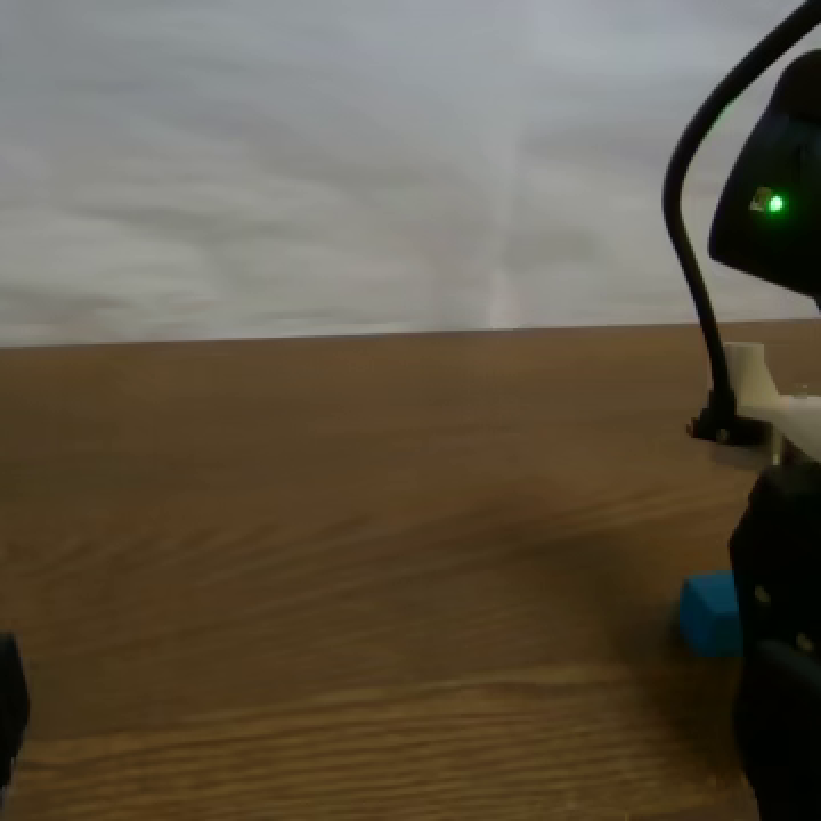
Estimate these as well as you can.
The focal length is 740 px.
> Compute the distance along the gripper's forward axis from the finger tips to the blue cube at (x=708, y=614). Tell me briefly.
0.199 meters more.
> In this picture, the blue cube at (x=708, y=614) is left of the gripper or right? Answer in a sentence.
I'd say right.
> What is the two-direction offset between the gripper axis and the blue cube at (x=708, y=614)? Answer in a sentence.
Shift 0.142 meters right and 0.159 meters down.
